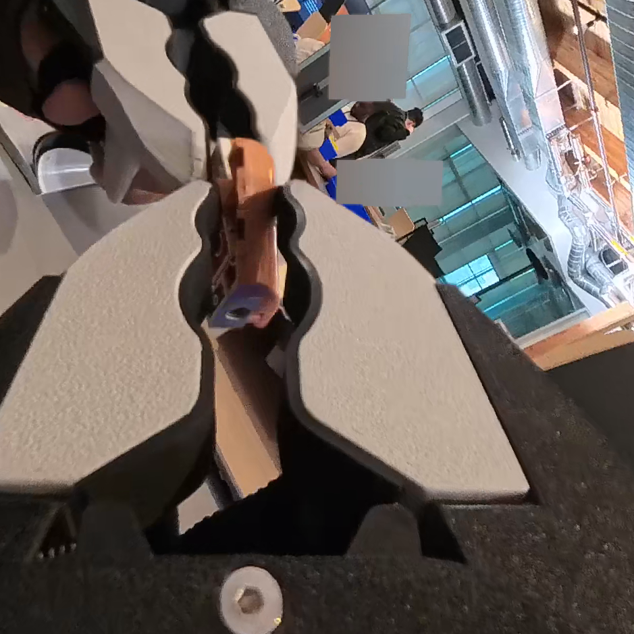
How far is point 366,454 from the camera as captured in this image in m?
0.072

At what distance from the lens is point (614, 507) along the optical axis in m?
0.072

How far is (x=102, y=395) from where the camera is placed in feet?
0.240

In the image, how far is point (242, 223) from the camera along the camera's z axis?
0.419ft

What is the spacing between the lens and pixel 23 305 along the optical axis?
0.083 m

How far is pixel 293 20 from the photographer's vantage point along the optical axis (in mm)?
4408

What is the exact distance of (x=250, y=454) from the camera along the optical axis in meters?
0.468

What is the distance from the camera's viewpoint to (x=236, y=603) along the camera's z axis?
0.057m

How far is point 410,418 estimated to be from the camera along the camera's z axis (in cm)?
7.7
